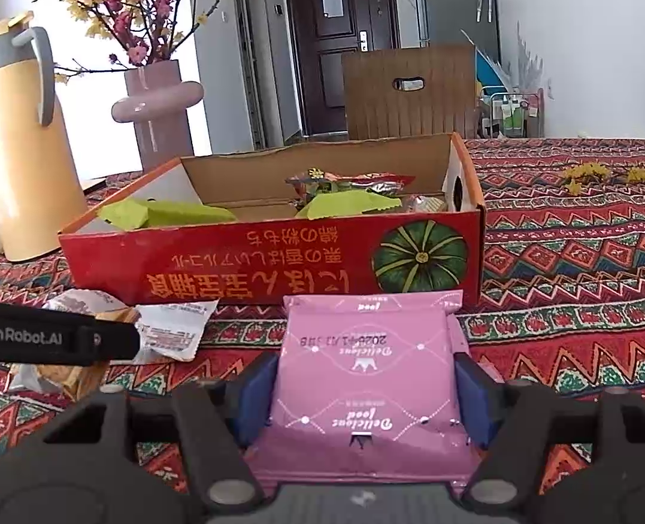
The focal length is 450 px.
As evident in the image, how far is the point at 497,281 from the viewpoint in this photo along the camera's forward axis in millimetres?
300

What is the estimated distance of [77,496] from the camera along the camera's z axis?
5.0 centimetres

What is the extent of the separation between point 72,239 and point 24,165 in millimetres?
232

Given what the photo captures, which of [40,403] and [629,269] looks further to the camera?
[629,269]

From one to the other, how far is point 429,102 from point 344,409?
120.2cm

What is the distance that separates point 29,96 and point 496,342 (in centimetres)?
55.3

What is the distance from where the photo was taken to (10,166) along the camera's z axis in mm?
436

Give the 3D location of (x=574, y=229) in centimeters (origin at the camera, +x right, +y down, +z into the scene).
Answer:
(22.4, -2.9, 35.4)

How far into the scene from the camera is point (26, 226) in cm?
46.7

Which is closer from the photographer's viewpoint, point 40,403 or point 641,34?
point 40,403

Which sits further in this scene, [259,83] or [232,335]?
[259,83]

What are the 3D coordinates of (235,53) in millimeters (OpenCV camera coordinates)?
(-719, -1633, 3208)

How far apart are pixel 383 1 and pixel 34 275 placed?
4695 millimetres

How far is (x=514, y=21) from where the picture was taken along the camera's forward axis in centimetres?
212.6

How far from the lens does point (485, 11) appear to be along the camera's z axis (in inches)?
100.03

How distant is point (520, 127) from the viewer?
1792mm

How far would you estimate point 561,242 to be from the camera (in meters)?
0.334
